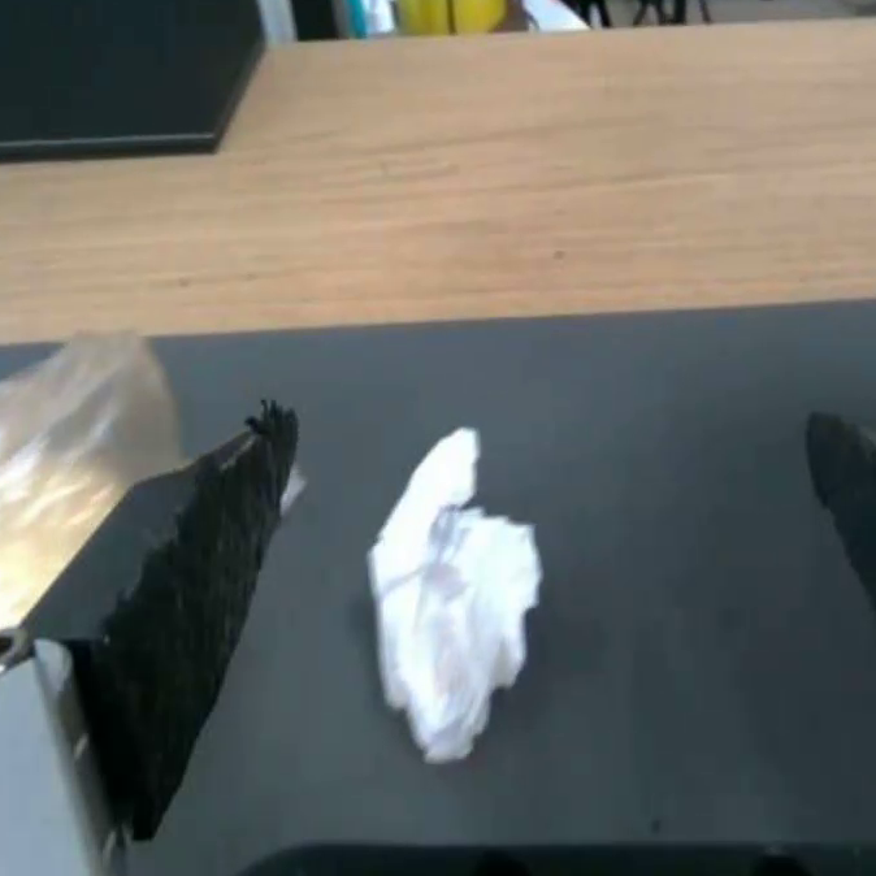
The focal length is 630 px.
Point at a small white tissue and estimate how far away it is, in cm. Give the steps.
Location: (454, 572)
Edges: (375, 603), (537, 586)
Apparent size = √((537 − 375)² + (603 − 586)²) = 163 px
Physical size ≈ 4.7 cm
Depth = focal length × physical size / apparent size = 630 × 4.7 / 163 = 18.2 cm
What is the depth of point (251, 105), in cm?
40.0
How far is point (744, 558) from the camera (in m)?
0.215
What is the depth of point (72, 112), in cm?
36.6
